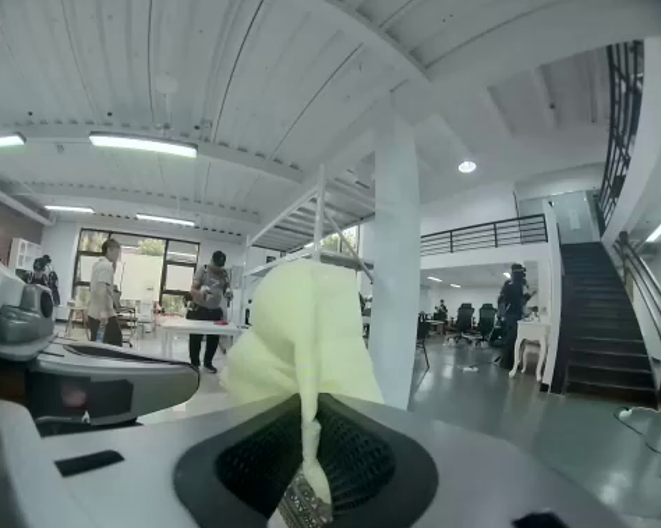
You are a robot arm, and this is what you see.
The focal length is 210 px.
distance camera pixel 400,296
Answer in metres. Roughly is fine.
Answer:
The depth is 1.3 m.
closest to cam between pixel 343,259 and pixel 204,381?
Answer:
The closer one is pixel 343,259.
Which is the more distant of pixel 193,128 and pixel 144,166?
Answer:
Probably pixel 144,166.
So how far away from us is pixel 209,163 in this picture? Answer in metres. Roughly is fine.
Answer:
That's 2.6 m.
